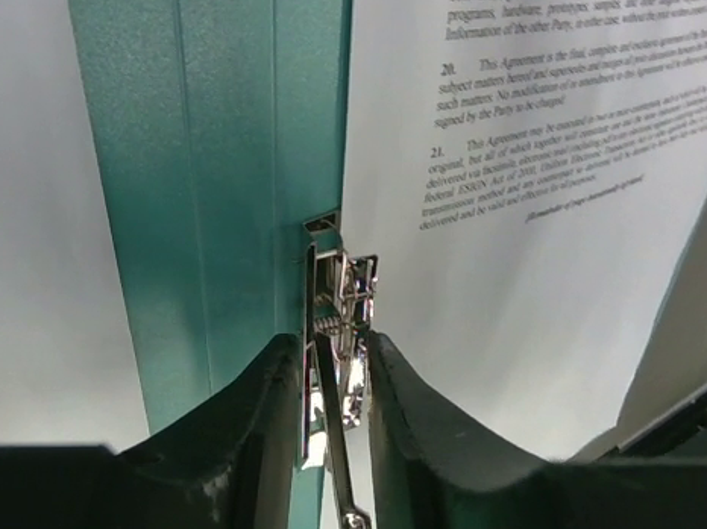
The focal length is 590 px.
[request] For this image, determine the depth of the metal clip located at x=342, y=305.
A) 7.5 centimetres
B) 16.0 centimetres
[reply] B
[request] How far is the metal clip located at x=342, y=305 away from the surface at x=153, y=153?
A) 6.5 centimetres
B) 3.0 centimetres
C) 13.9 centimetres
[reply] A
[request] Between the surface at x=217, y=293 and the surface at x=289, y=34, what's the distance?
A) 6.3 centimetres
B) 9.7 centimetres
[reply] A
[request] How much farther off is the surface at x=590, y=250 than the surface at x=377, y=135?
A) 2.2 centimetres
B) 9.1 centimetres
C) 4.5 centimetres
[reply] B
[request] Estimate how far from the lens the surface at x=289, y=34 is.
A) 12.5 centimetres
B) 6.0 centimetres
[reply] A
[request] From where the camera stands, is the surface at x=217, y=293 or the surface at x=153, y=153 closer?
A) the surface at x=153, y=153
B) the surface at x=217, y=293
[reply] A
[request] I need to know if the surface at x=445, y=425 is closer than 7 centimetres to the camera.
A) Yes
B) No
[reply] B
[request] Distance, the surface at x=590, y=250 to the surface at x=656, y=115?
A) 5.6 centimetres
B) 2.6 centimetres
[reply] A
